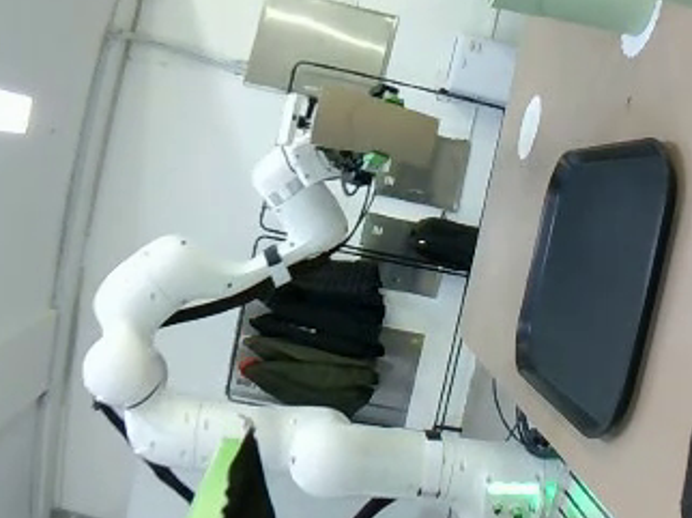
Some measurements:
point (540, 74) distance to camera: 110.2 centimetres.
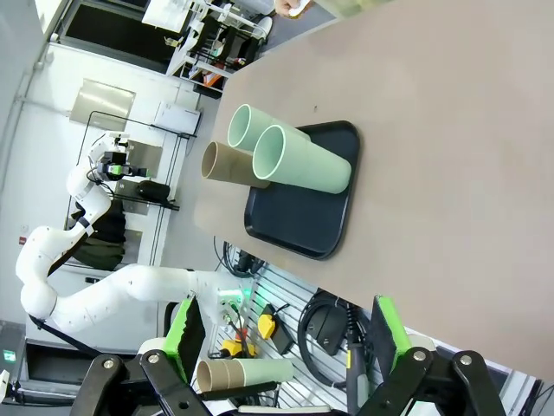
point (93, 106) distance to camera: 341.8 centimetres.
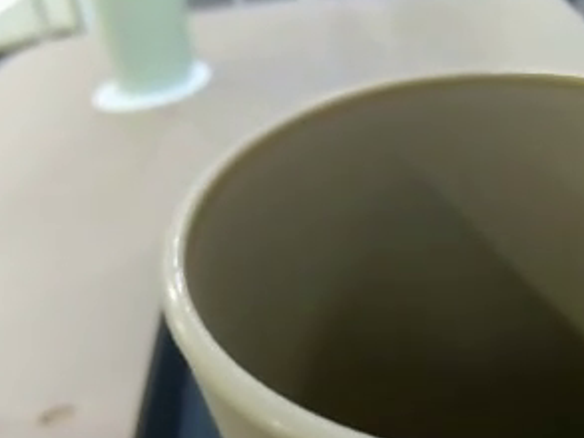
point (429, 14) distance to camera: 66.0 centimetres.
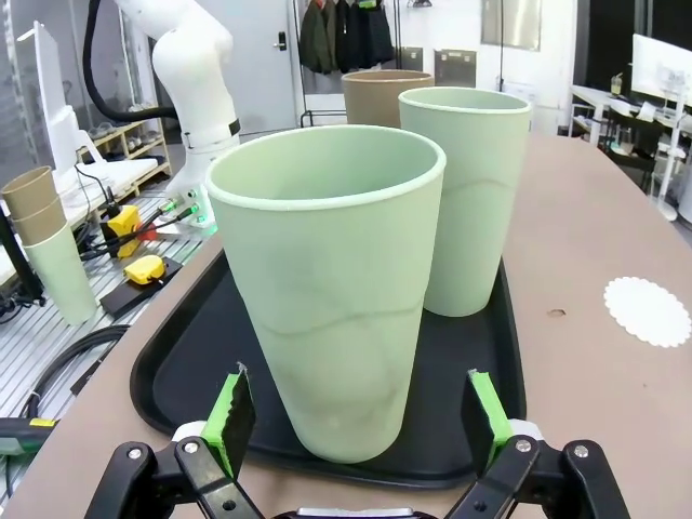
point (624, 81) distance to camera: 230.6 centimetres.
